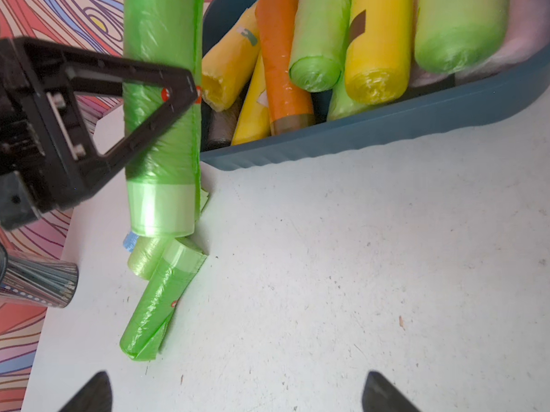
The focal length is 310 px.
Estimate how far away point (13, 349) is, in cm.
64.7
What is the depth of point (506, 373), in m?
0.192
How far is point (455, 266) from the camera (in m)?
0.225
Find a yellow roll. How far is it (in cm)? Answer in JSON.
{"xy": [228, 62], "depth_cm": 35.9}
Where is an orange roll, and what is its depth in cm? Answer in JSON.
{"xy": [289, 101], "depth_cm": 30.6}
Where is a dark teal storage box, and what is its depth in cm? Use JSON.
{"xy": [482, 102], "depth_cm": 19.8}
